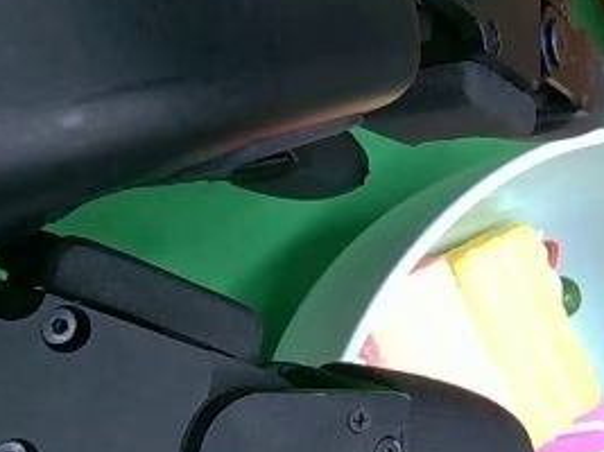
Say whether pixel (600, 328) is located less than 60 centimeters from the camera that shot this. Return a boolean.
Answer:
True
depth from camera for pixel (46, 107)
Answer:
In this image, the depth of pixel (46, 107) is roughly 7.4 centimeters.
What distance is there between pixel (46, 107) and pixel (600, 328)?
Answer:
A string stretched from pixel (46, 107) to pixel (600, 328) would measure 28.5 centimeters.
